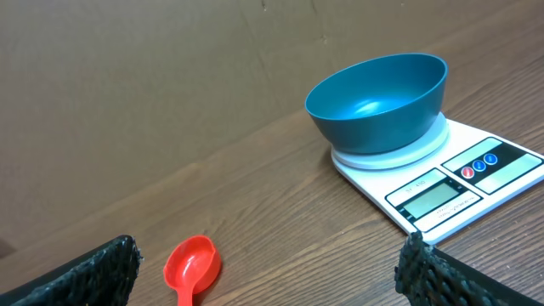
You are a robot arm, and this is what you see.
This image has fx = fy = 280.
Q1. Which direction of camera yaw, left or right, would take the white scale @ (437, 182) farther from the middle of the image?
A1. left

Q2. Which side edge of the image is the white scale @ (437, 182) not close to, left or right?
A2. left

